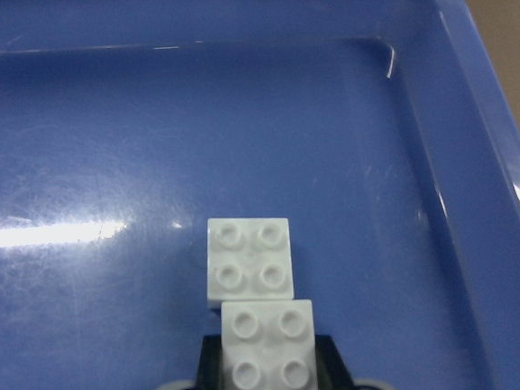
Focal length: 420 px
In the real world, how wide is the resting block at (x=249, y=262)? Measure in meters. about 0.031 meters
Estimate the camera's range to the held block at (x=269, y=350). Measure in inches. about 5.7 inches
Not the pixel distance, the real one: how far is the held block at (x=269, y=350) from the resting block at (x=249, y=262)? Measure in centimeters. about 3.2 centimeters
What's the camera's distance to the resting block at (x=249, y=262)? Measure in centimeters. about 15.8 centimeters
